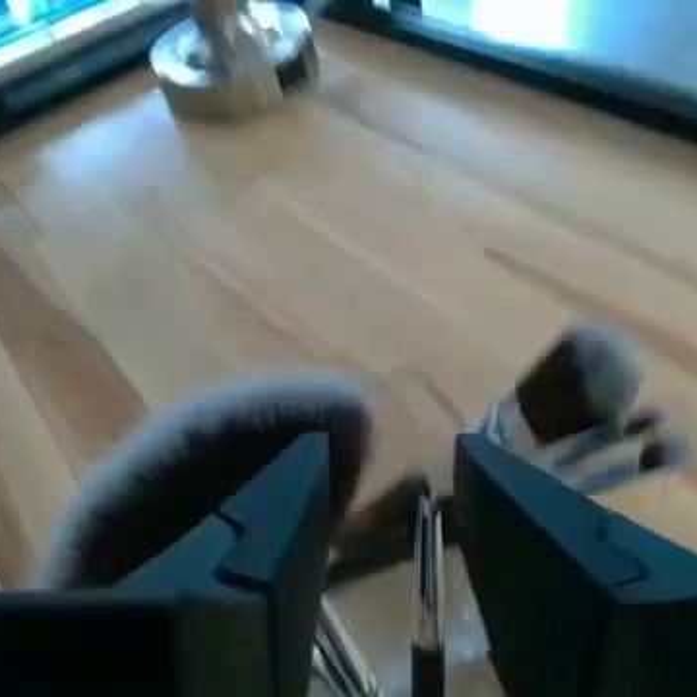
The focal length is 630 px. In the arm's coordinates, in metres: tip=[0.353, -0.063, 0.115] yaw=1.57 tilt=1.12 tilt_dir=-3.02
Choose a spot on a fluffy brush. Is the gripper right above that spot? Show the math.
Fluffy brush: pixel (177, 467)
Going straight down, the gripper lands at: (471, 671)
Offset right in the image ≈ -0.042 m
Offset up in the image ≈ 0.003 m
Image right, in the arm's axes = (cos(yaw), sin(yaw)) = (cos(1.57), sin(1.57)) = (0.001, 1.000)
Image up, in the arm's axes = (-sin(yaw), cos(yaw)) = (-1.000, 0.001)
Move = offset right · image right + offset up · image up = -0.042 · (0.001, 1.000) + 0.003 · (-1.000, 0.001) = (-0.003, -0.042) m
New position = tip + move = (0.353, -0.063) + (-0.003, -0.042) = (0.350, -0.105) m
Distance to move = √((-0.003)² + (-0.042)²) = 0.042 m
Lined up (within 0.02 m)? 0.042 ≥ 0.02, so no
